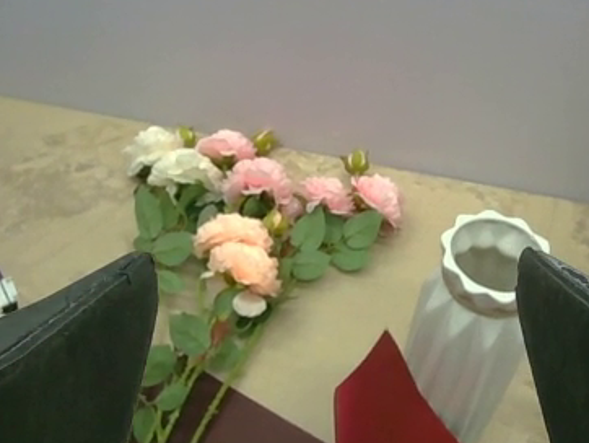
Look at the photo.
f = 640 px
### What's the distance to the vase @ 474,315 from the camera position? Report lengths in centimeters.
Roughly 39.0 centimeters from the viewpoint.

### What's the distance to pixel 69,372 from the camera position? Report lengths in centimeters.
Roughly 10.4 centimeters from the viewpoint.

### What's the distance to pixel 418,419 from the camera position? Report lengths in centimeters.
Roughly 45.5 centimeters from the viewpoint.

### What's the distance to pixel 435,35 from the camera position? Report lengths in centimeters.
Roughly 63.1 centimeters from the viewpoint.

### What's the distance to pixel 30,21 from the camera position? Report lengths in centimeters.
Roughly 76.0 centimeters from the viewpoint.

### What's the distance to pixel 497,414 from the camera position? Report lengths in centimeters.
Roughly 56.9 centimeters from the viewpoint.

